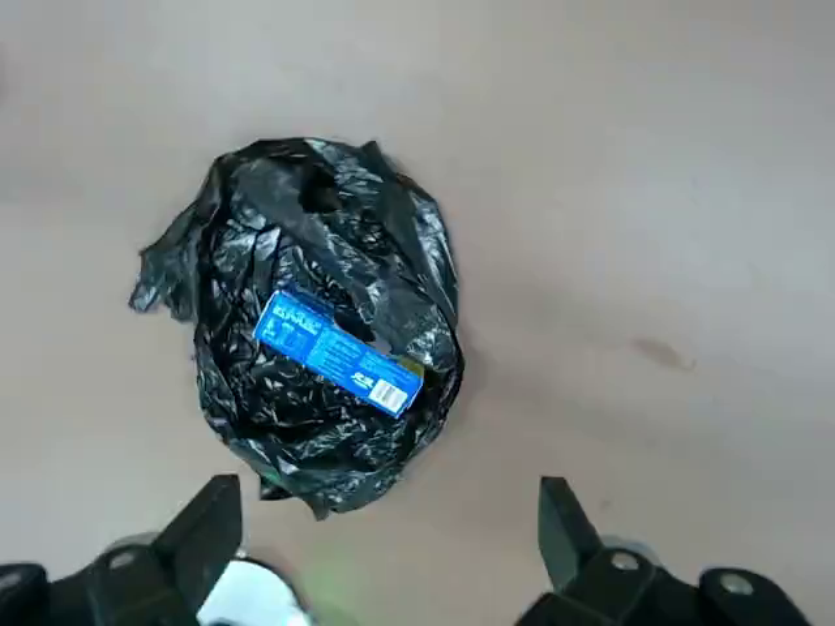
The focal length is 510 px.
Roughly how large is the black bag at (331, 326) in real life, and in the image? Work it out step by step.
Physical span: about 36.4 cm
Endpoints: (213, 165), (421, 448)
Span in the image = sqrt((421 - 213)^2 + (448 - 165)^2) = 351 px
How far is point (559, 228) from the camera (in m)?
0.541
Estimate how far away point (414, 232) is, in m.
0.477
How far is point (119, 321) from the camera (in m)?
0.578
